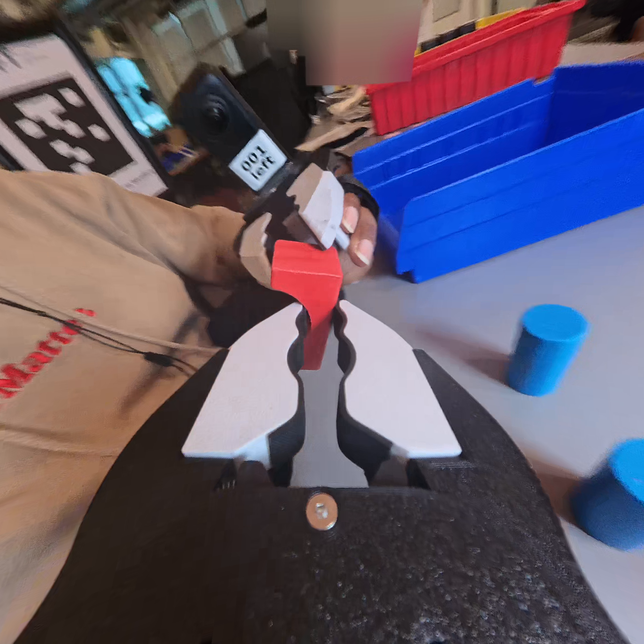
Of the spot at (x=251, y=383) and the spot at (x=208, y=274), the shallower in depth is the spot at (x=251, y=383).
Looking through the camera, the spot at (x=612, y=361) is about 18.8 cm away.
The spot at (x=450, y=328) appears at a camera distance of 25.0 cm.
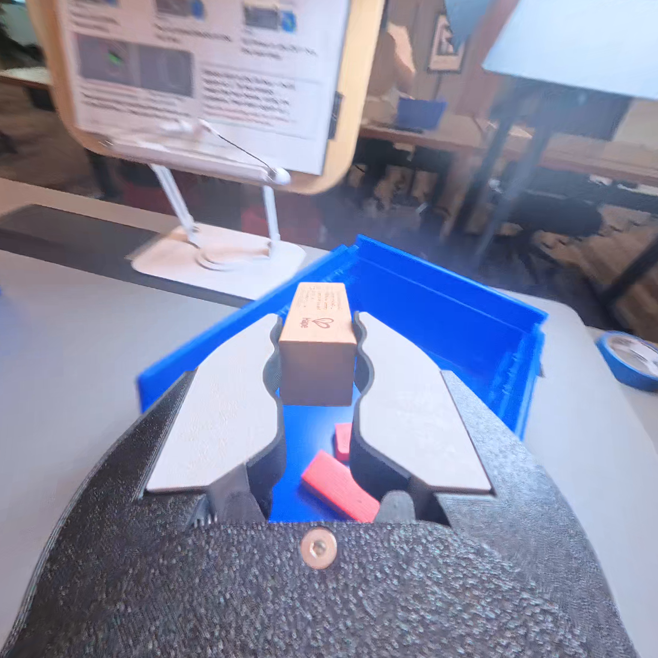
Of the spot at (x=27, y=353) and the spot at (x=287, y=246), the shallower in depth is the spot at (x=27, y=353).
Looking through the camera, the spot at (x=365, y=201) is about 233.3 cm away.
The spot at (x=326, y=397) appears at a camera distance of 12.5 cm.
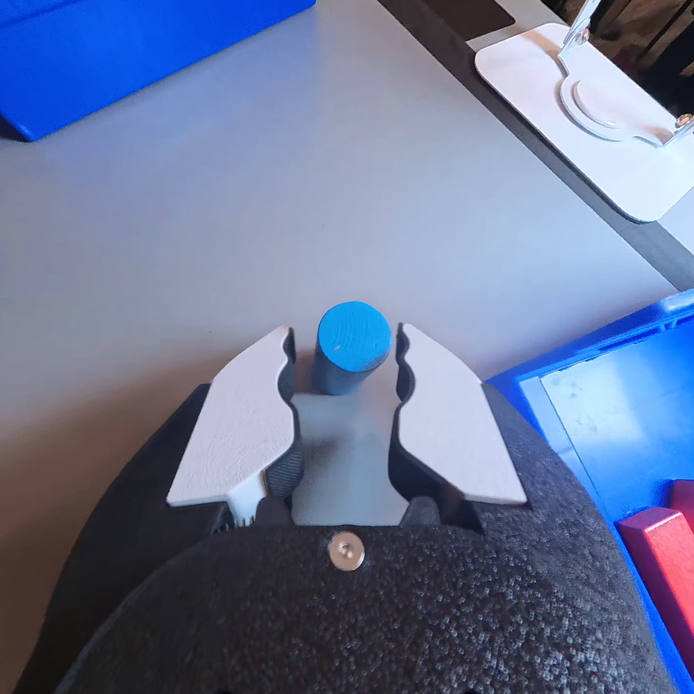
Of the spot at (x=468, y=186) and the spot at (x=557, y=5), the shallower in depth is the spot at (x=468, y=186).
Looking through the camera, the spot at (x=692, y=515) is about 16.3 cm away.
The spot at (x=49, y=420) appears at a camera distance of 14.0 cm.
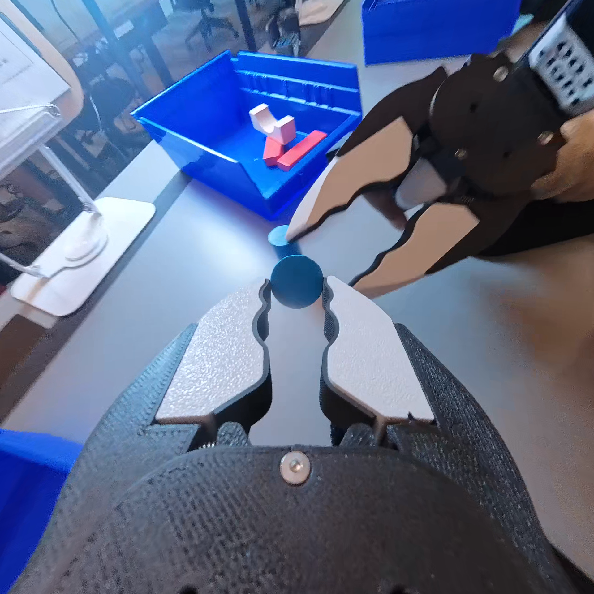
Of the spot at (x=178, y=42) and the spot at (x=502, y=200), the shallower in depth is the spot at (x=502, y=200).
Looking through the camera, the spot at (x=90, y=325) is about 34.1 cm away.
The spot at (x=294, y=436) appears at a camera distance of 22.8 cm.
